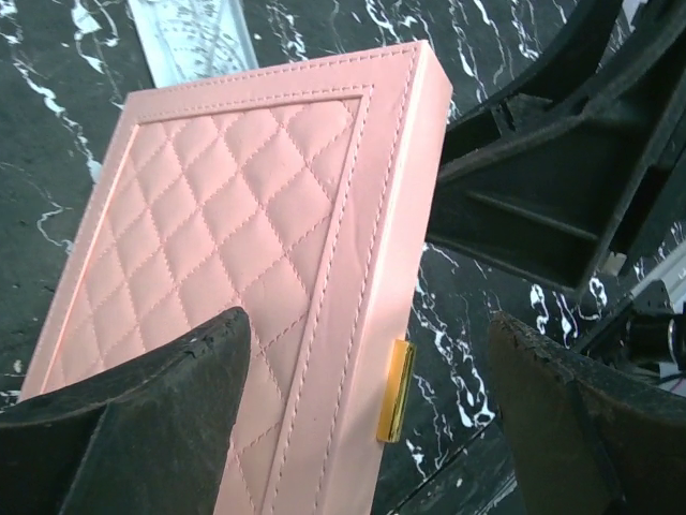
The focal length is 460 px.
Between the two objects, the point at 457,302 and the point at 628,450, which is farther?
the point at 457,302

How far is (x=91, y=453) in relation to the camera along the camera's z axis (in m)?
0.07

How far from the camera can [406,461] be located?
16.19 inches

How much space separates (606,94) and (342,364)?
0.11 meters

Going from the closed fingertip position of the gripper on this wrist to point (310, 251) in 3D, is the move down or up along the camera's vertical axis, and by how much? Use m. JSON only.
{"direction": "up", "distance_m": 0.021}

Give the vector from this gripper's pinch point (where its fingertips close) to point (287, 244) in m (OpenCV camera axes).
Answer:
(-0.026, -0.024, 0.008)

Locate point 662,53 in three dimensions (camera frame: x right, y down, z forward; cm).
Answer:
(8.9, -5.7, 12.2)

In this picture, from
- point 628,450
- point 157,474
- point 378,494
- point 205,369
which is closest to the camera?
point 628,450

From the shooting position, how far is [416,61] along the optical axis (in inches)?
5.88

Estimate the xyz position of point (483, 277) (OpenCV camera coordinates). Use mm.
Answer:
(146, 21, 471)

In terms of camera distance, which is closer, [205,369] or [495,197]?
[205,369]

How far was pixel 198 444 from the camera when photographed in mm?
107

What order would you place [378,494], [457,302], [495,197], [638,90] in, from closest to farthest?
[638,90] → [495,197] → [378,494] → [457,302]

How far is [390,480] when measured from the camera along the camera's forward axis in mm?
403

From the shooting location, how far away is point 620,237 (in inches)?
6.29

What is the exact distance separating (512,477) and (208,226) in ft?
1.43

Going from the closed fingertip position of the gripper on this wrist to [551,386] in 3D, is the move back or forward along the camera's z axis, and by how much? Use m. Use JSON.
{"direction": "back", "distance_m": 0.057}

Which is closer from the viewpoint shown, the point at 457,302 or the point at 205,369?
the point at 205,369

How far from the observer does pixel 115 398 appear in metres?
0.08

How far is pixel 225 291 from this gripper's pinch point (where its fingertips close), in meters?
0.05

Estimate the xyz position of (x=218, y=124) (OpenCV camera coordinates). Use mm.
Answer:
(-52, -56, 199)

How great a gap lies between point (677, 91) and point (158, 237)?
0.19m

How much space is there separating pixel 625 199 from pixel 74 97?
0.34 m

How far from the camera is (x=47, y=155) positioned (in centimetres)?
31.1

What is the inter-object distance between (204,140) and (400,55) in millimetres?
93

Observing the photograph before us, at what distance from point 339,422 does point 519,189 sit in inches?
3.97

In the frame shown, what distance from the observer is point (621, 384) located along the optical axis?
0.08 metres
